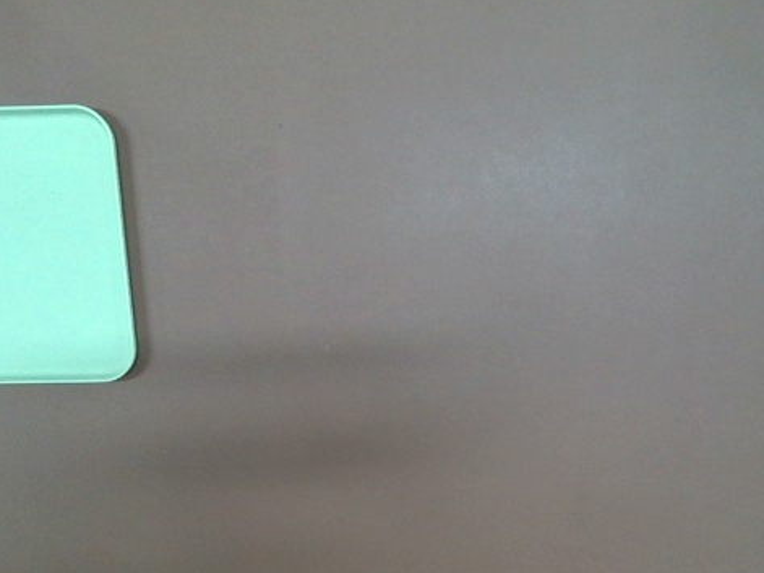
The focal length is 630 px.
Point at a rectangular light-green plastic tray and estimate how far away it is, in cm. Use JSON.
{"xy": [12, 265], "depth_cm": 62.2}
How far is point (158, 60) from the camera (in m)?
0.583
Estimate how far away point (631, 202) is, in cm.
59.7
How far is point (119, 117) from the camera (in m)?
0.594
